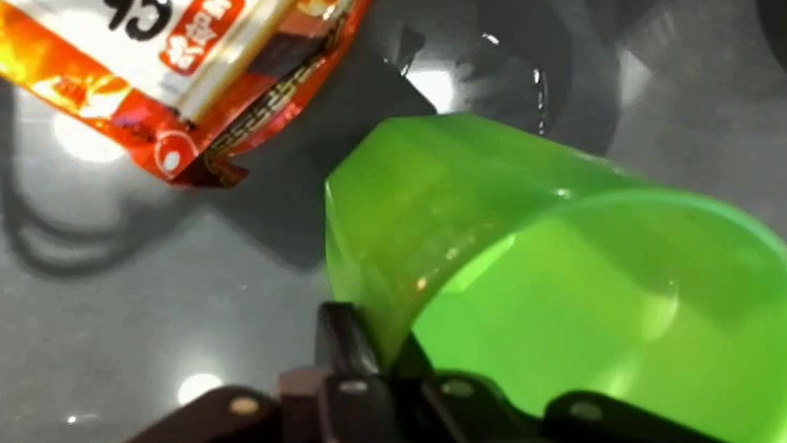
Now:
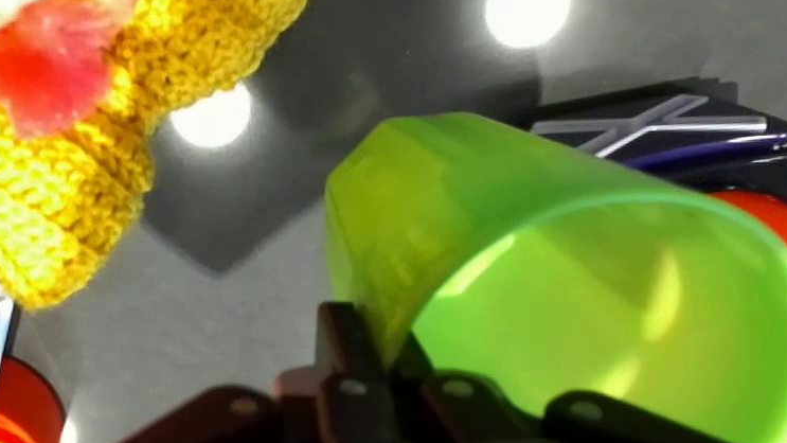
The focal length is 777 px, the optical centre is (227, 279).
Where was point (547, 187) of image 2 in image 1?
moved
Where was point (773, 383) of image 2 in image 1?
moved
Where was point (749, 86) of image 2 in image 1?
out of view
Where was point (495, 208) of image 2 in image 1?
moved
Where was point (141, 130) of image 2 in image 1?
out of view
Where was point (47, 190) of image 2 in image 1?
out of view
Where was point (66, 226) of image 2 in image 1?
out of view
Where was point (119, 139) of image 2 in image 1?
out of view
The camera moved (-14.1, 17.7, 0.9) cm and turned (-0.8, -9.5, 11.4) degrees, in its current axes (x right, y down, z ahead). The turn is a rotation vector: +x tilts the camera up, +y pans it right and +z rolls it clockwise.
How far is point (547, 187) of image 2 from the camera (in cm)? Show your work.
Same point in image 1: it moved, so can't triangulate
Depth ≈ 14.3 cm
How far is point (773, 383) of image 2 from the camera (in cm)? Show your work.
Same point in image 1: it moved, so can't triangulate
Depth ≈ 15.3 cm
